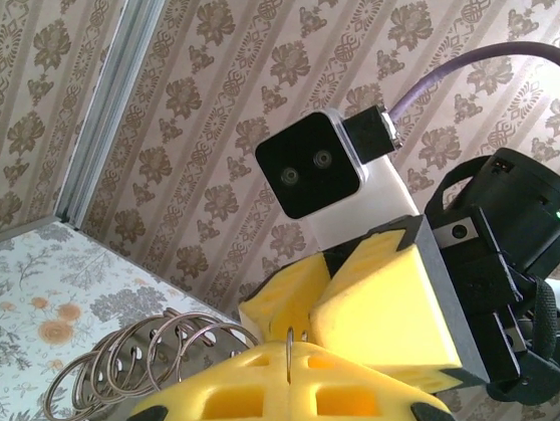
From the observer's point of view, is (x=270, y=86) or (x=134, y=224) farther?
(x=134, y=224)

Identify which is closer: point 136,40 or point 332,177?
point 332,177

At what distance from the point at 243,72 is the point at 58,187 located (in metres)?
0.40

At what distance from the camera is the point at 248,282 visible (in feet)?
2.48

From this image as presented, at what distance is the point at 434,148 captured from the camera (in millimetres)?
642

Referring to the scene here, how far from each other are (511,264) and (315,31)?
0.53 meters

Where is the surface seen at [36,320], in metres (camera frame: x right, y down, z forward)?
(-0.310, 0.140, 0.492)

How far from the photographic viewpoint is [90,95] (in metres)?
0.67

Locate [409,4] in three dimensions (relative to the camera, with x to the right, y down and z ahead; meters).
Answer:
(0.198, -0.314, 0.597)

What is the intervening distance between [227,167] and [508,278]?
1.945ft

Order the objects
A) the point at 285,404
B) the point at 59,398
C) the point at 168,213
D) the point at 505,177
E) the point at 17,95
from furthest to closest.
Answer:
1. the point at 168,213
2. the point at 17,95
3. the point at 59,398
4. the point at 505,177
5. the point at 285,404

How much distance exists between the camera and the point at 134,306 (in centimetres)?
60.2

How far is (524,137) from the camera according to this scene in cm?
61.6

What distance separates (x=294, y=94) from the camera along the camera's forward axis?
65.6 centimetres

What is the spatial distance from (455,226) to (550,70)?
577 millimetres

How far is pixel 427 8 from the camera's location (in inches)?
23.40

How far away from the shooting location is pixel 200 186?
723 mm
